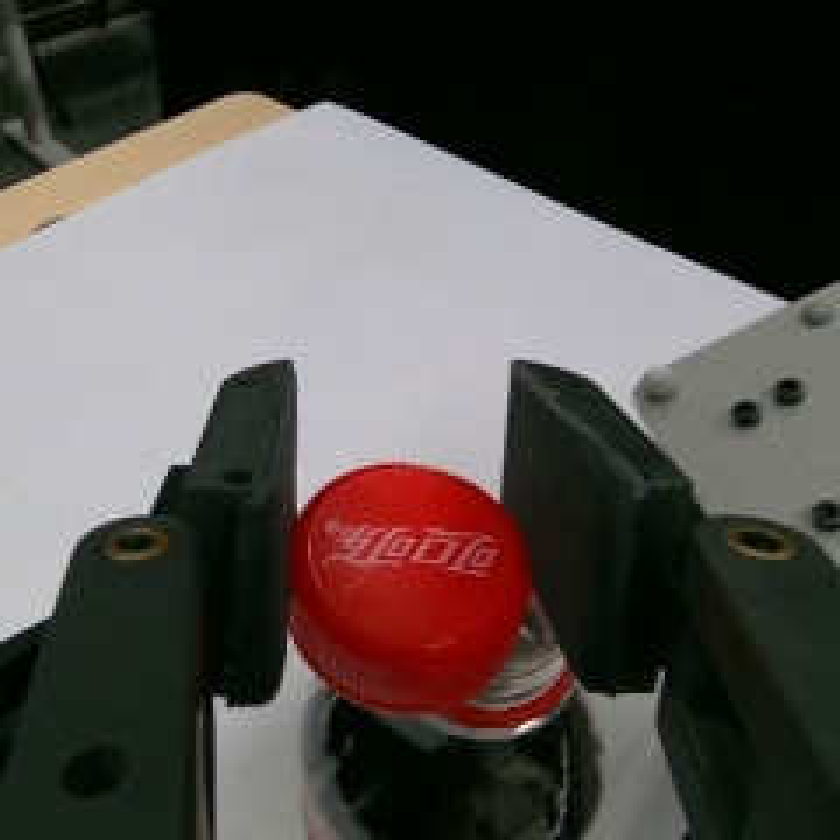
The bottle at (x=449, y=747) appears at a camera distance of 13.3 centimetres.
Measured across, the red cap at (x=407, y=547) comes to 2.8 centimetres.
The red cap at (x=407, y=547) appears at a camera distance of 9.4 centimetres.
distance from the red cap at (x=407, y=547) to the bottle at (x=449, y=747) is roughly 5.8 centimetres
